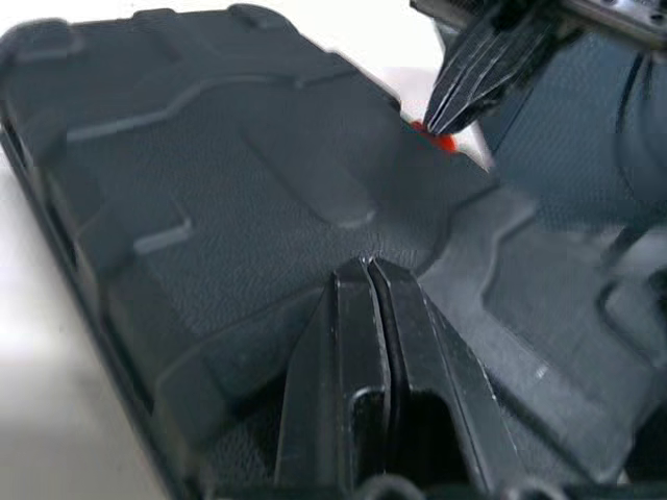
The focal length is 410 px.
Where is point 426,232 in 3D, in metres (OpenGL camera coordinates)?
(0.028, 0.006, -0.124)

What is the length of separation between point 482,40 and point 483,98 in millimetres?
25

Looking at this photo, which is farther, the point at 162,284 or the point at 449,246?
the point at 449,246

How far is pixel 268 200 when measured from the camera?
0.393 feet

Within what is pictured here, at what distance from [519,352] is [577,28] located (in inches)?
5.54

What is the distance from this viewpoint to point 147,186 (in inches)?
4.58

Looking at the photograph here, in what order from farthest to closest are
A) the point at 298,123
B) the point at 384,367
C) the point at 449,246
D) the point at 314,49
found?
1. the point at 314,49
2. the point at 298,123
3. the point at 449,246
4. the point at 384,367

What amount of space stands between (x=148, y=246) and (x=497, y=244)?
0.329ft

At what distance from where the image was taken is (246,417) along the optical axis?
0.082m

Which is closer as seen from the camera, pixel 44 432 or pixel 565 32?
pixel 44 432

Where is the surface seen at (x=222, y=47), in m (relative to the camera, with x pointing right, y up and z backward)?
(-0.046, 0.086, -0.171)

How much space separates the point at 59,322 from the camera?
125 mm

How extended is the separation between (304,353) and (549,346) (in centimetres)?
7.6

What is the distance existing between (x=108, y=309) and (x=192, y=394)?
3.4 cm

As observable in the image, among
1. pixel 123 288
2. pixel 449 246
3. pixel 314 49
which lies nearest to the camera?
pixel 123 288

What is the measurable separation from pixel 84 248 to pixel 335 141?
0.084m

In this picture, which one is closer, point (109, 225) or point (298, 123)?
point (109, 225)

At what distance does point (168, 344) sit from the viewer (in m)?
0.090

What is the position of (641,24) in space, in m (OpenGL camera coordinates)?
(0.112, 0.083, -0.148)

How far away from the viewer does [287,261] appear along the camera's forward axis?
108 mm

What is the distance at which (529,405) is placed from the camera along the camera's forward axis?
94 millimetres

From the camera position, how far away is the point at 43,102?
133 mm

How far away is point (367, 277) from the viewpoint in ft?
0.269
